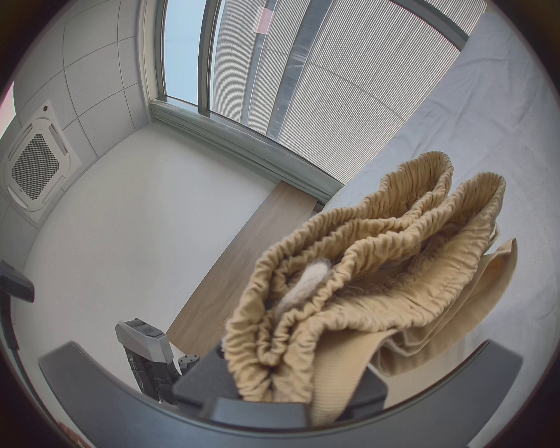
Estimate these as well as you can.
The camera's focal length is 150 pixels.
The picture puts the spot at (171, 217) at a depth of 101 centimeters.
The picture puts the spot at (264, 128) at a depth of 120 centimeters.
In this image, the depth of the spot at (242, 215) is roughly 117 centimeters.
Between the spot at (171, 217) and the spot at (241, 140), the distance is 86 centimeters.
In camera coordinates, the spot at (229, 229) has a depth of 109 centimeters.
